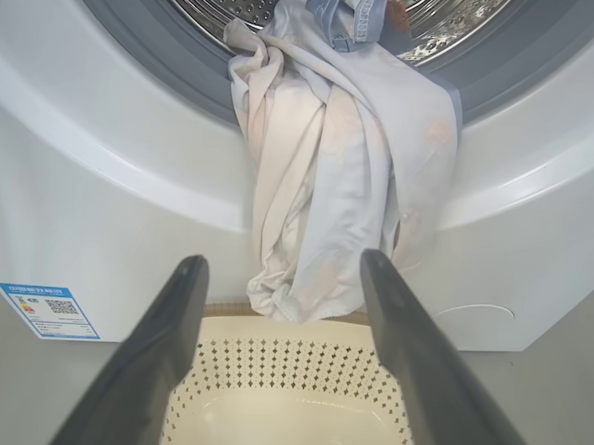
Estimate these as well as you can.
Camera distance of the blue label at [46, 310]? A rough figure will do.
361 mm
How far off is the hanging clothes at [343, 154] from whoever took this picture? A rough figure will do.
218 mm
Say the depth of the grey gasket at [146, 37]. A rough figure will do.
197 mm
How much deeper does pixel [42, 313] sit in the image than pixel [170, 229]? A rough figure will do.
84 mm
What's the range from the camera to pixel [573, 378]? A rough figure will do.
451 mm
how far away is pixel [35, 207] from the camera in this shot
A rough figure will do.
261 mm
What's the length of the vector from the grey gasket at [146, 37] to the hanging clothes at [343, 154]? A rough figure will do.
125 mm
How much distance separates the camera from pixel [349, 187]? A rough figure will do.
222 mm
